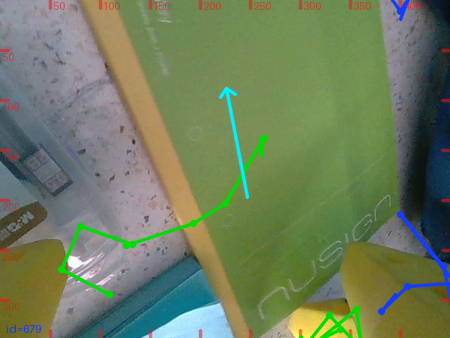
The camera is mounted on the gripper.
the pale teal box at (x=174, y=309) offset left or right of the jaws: Left: 12 millimeters
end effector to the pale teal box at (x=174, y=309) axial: 23 millimeters
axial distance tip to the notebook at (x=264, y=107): 80 millimeters
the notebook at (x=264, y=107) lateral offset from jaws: Right: 30 millimeters
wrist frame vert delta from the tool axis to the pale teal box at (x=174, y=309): Down: 56 millimeters
